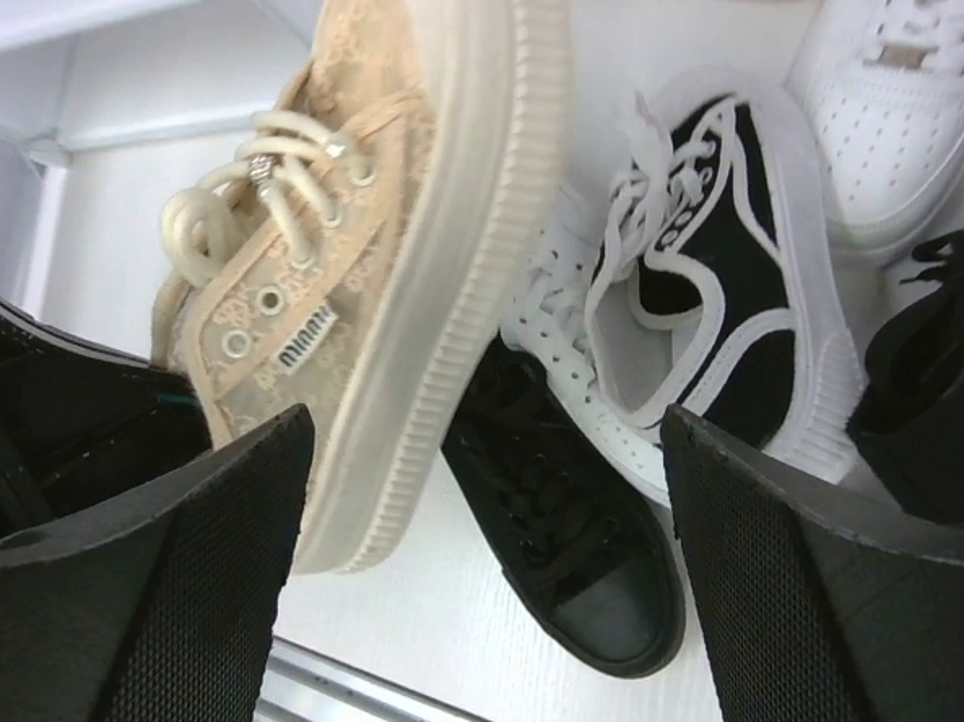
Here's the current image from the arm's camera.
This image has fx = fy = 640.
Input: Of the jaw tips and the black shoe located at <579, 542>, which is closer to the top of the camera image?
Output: The jaw tips
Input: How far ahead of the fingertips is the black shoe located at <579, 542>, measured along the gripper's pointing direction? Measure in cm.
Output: 4.8 centimetres
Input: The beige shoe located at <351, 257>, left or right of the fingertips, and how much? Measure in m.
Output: 0.038 metres to the left
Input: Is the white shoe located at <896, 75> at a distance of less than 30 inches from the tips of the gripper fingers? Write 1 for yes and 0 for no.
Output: 1
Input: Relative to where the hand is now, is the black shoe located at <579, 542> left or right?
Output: Right
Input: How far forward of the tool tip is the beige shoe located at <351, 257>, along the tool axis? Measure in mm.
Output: 54 millimetres
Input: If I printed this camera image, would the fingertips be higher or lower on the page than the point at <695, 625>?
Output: Higher
